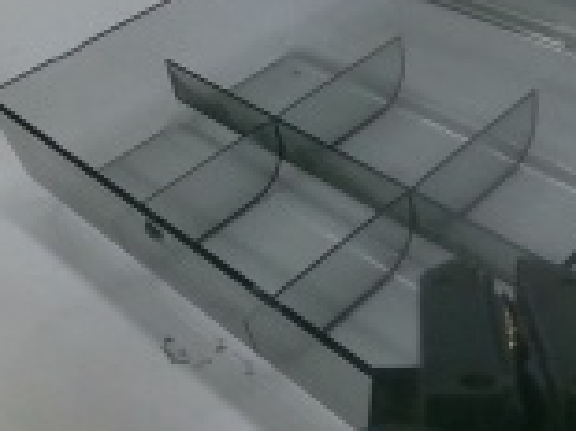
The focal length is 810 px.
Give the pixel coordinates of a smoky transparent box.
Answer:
(198, 91)

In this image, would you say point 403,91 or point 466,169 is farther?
point 403,91

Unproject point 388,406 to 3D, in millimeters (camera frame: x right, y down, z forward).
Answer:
(11, 20, 84)

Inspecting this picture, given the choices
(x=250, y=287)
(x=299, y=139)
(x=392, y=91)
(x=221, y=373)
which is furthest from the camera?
(x=392, y=91)

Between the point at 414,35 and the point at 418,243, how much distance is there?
0.087m

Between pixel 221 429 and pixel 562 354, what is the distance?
0.472ft

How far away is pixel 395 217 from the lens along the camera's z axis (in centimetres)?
23.5

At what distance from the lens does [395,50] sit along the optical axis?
0.285 m

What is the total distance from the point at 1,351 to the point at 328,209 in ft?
0.338

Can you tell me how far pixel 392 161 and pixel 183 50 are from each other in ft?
0.287

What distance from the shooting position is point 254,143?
272mm

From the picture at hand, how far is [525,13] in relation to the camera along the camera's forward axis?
0.327 meters

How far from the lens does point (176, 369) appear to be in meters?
0.228

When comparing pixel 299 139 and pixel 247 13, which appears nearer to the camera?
pixel 299 139

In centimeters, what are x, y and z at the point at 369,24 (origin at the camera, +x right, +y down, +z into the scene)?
(3.0, -6.9, 29.6)

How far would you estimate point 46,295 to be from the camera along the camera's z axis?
0.261 metres

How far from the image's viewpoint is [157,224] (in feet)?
0.673

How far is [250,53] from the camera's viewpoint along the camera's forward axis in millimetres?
324
